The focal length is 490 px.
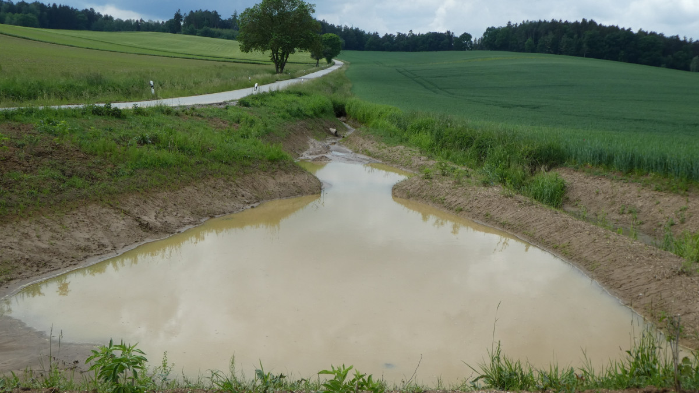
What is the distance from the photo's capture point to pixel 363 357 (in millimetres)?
6043

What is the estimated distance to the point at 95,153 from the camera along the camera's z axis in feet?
38.3

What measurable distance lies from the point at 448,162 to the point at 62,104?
523 inches

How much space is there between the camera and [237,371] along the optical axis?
5609 millimetres

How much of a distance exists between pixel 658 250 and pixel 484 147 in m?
9.33

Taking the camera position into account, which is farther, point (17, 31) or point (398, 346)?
point (17, 31)

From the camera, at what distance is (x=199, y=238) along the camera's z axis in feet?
34.7

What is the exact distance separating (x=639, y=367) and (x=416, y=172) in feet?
44.6

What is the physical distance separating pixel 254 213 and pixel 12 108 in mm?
7513

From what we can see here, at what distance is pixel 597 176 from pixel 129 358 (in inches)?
522

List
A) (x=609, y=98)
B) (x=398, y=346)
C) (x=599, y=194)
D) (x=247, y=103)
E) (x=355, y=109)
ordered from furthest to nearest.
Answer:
1. (x=609, y=98)
2. (x=355, y=109)
3. (x=247, y=103)
4. (x=599, y=194)
5. (x=398, y=346)

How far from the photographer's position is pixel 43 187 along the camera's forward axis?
32.2 feet

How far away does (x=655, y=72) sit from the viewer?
59.9 metres

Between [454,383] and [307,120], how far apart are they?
63.8 feet

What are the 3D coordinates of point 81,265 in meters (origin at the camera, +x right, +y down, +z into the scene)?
(-4.80, 1.23, 8.72)

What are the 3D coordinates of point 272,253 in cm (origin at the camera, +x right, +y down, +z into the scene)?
(-152, 113, 968)

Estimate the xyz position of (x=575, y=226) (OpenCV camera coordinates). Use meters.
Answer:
(4.93, 0.65, 10.64)

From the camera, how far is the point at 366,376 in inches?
232

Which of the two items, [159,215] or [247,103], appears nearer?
[159,215]

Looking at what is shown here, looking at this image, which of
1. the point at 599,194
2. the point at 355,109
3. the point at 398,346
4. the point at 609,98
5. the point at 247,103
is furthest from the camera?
the point at 609,98

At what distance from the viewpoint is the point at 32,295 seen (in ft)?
24.7

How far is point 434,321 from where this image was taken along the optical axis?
7078 mm

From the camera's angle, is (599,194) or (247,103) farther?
(247,103)
